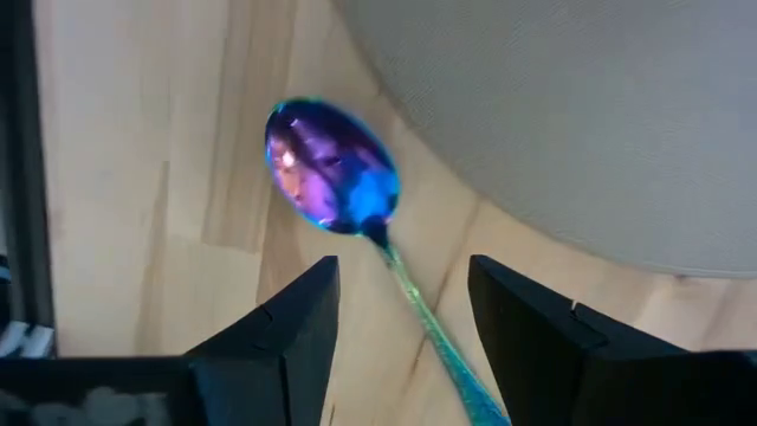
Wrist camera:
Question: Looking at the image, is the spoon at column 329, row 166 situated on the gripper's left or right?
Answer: left

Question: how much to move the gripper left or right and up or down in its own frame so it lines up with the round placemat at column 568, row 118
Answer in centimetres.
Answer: right 7.0 and up 3.5

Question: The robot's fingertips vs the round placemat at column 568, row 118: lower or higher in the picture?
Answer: lower

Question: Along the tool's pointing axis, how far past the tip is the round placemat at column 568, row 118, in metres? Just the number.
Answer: 0.069

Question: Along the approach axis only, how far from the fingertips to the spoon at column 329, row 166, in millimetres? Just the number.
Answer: 54

